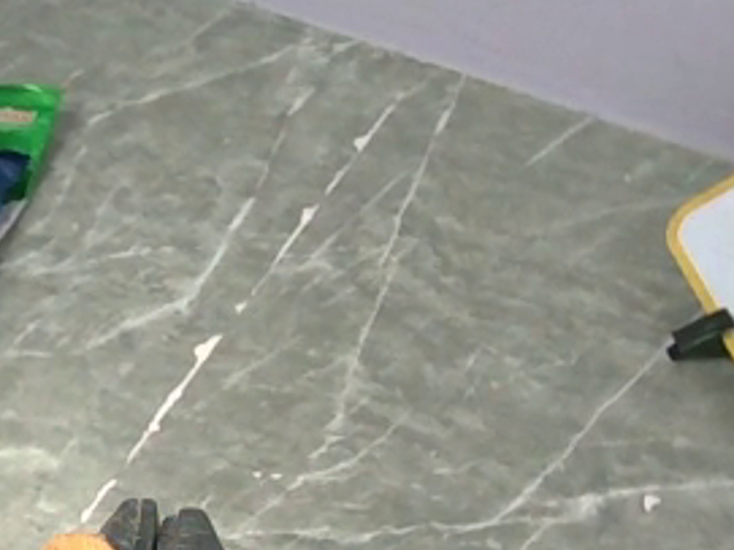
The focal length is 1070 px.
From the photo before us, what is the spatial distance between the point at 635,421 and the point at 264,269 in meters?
0.236

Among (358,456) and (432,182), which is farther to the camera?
(432,182)

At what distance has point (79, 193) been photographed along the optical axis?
2.336 ft

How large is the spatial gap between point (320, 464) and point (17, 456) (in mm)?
174

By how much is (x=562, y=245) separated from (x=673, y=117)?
12.5 centimetres

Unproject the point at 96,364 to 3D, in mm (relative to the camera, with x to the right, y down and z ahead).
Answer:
(-163, 53, 625)

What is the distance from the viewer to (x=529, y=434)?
601mm

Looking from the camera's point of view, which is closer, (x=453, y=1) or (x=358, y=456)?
(x=358, y=456)

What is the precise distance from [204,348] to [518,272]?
196 millimetres

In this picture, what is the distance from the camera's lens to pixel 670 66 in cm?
71.6

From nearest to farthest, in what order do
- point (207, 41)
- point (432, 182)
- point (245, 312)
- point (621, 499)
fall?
1. point (621, 499)
2. point (245, 312)
3. point (432, 182)
4. point (207, 41)

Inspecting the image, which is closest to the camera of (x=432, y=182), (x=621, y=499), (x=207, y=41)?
(x=621, y=499)

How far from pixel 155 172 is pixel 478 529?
32.8cm

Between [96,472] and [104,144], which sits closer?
[96,472]

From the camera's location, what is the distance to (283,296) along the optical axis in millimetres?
658

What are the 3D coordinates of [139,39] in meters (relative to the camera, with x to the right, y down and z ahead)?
(-0.173, -0.177, 0.809)

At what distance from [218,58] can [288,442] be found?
329 millimetres

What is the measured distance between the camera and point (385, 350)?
0.635 meters

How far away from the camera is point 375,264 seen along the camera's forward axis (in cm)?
67.6

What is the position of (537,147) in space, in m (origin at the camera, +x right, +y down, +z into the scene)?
(0.109, -0.082, 0.737)

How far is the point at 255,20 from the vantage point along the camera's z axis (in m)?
0.820

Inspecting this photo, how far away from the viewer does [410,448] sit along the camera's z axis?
1.949 ft

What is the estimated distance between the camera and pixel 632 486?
583 millimetres
